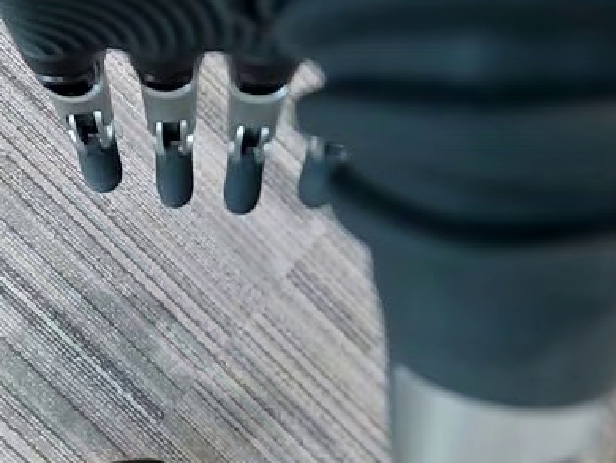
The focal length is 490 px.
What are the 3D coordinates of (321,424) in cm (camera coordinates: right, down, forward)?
(1.4, 20.6, 51.7)

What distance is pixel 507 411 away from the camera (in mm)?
66

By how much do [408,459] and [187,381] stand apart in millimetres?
447

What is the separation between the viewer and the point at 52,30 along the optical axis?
0.075 metres

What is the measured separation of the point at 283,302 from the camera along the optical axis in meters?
0.530

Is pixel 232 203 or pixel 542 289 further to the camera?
pixel 232 203

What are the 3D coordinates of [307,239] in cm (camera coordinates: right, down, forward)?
(-0.2, 0.9, 55.3)

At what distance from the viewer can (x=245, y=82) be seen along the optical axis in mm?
132

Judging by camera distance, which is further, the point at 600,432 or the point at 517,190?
the point at 600,432

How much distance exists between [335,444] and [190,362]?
180 mm

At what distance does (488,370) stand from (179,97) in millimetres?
126

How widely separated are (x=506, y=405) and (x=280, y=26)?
55mm

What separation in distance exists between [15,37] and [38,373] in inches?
17.82

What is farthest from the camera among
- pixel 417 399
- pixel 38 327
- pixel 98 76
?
pixel 38 327

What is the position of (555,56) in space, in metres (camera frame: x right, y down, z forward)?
(0.019, -0.014, 0.043)

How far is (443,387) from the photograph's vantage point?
0.066m

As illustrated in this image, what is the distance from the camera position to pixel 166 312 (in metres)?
0.492

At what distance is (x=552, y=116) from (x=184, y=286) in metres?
0.486

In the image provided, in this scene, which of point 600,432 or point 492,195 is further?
point 600,432

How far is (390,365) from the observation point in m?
0.071

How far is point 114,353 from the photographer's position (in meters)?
0.469

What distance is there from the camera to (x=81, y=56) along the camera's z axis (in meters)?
0.089

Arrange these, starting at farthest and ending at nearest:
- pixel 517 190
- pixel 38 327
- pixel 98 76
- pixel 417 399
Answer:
pixel 38 327 → pixel 98 76 → pixel 417 399 → pixel 517 190
